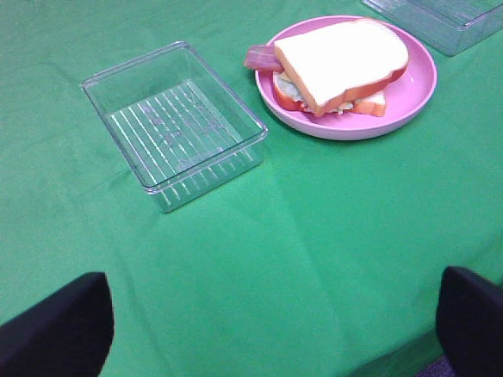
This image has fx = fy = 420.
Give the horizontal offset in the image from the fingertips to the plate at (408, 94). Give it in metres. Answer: Right by 0.165 m
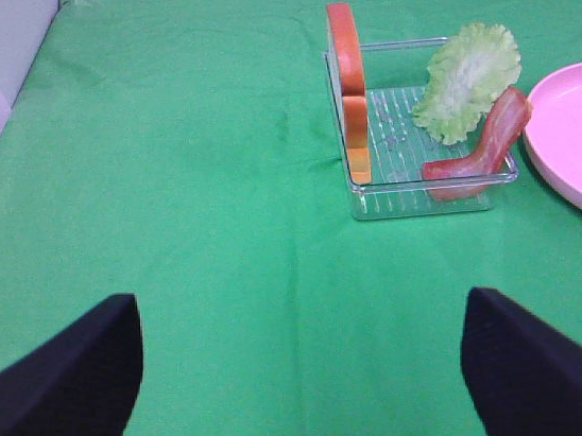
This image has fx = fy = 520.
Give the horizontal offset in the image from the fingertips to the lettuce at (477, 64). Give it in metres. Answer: Right by 0.168 m
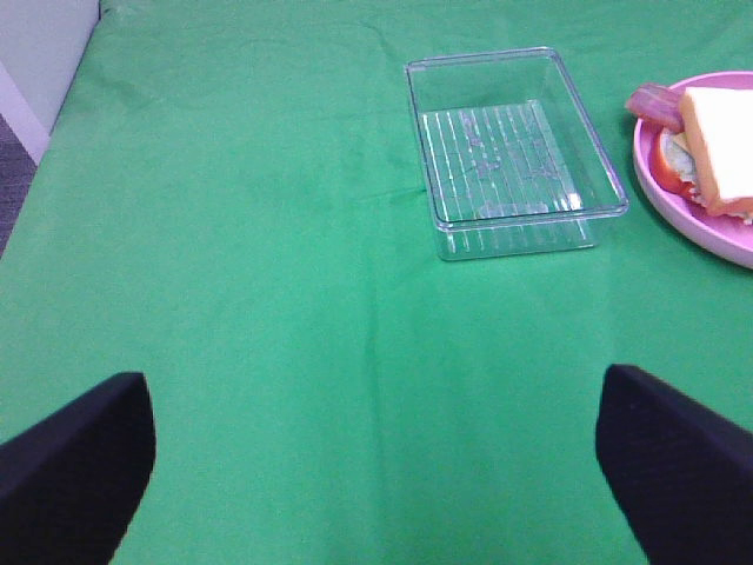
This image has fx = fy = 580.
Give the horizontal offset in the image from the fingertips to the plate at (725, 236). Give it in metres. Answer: Right by 0.262 m
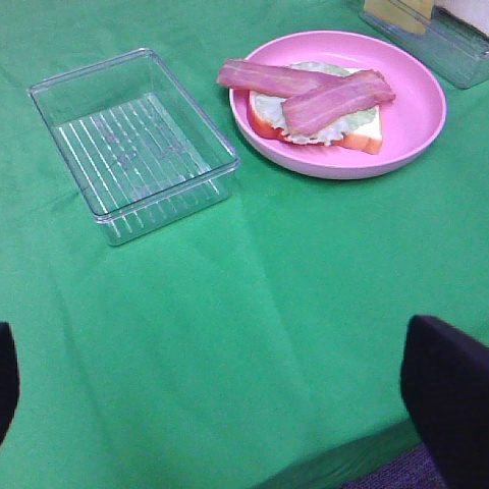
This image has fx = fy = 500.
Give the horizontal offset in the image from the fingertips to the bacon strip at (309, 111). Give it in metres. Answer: Right by 0.100 m
